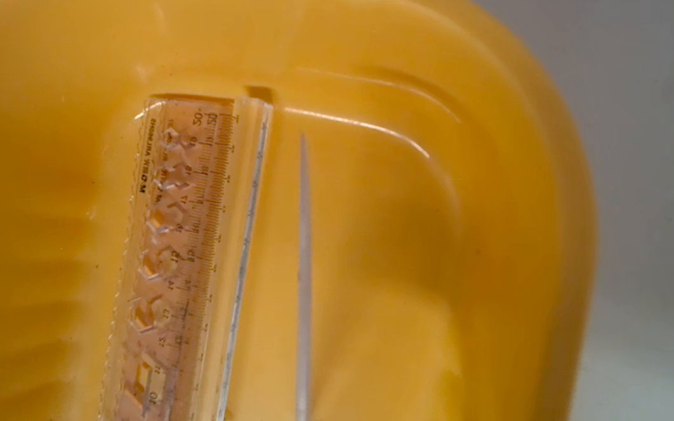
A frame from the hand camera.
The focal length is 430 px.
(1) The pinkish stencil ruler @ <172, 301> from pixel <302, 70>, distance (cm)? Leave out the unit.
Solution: 9.1
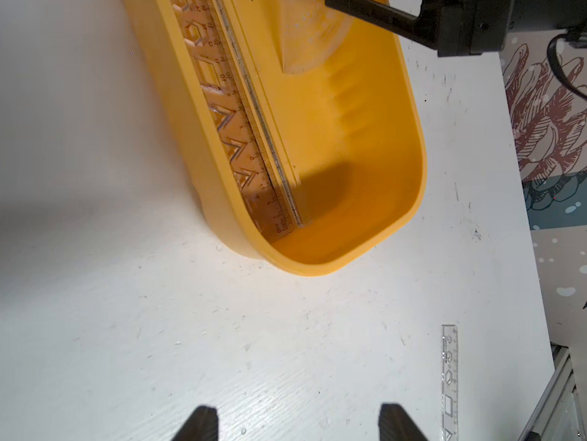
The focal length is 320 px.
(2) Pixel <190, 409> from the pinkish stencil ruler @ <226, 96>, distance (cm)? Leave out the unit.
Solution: 18.2
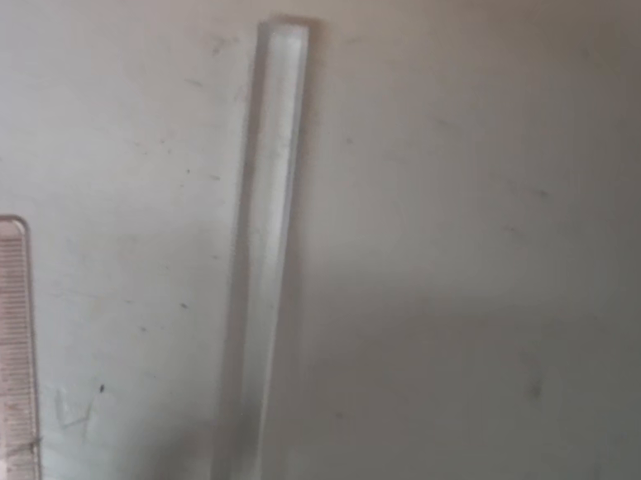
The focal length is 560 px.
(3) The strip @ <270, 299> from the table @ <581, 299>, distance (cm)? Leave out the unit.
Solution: 6.5
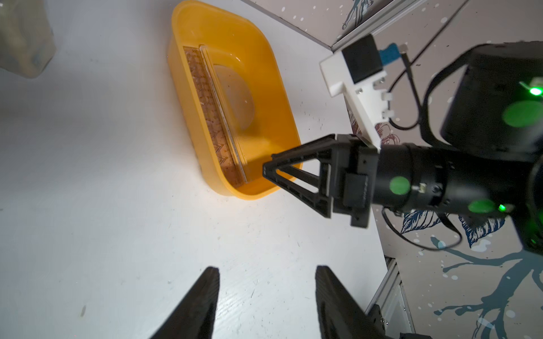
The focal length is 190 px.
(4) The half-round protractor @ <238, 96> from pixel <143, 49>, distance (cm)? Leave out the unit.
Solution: 14.2
